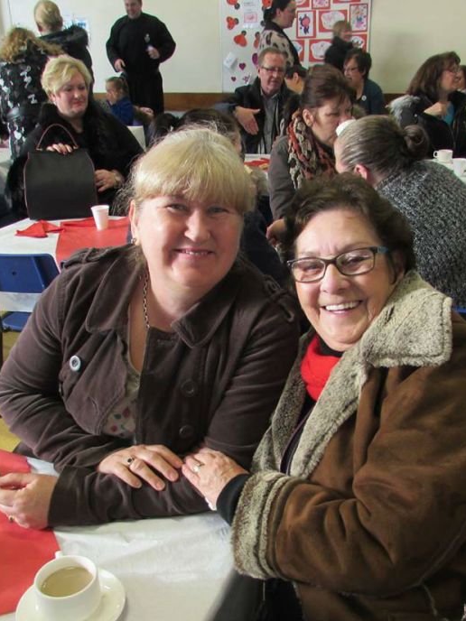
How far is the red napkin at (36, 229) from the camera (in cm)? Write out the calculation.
Opposite edges: (17, 230), (61, 230)
Actual size ~ 21.4 cm
Size in the image = 61 - 17 = 44 px
Focal length ~ 600 px
Depth = focal length * actual size / size in the image = 600 * 21.4 / 44 = 291.8 cm
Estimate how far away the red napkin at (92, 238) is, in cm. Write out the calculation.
Opposite edges: (55, 246), (129, 222)
Actual size ~ 36.3 cm
Size in the image = sqrt((129 - 55)**2 + (246 - 222)**2) = 78 px
Depth = focal length * actual size / size in the image = 600 * 36.3 / 78 = 279.2 cm
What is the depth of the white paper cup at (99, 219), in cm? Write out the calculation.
Opposite edges: (100, 204), (100, 230)
Actual size ~ 12.6 cm
Size in the image = 230 - 204 = 26 px
Depth = focal length * actual size / size in the image = 600 * 12.6 / 26 = 290.8 cm
